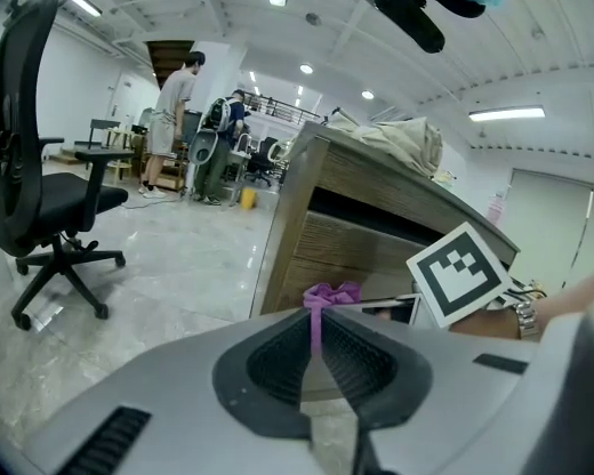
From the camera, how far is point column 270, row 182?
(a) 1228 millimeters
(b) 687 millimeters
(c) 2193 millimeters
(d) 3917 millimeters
(d)
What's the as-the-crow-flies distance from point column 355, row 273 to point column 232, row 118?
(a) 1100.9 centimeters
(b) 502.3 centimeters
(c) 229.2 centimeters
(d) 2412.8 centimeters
(c)
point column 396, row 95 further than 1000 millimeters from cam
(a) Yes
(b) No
(a)
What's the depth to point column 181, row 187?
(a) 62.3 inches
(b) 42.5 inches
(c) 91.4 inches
(c)
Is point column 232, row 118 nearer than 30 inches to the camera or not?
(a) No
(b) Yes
(a)
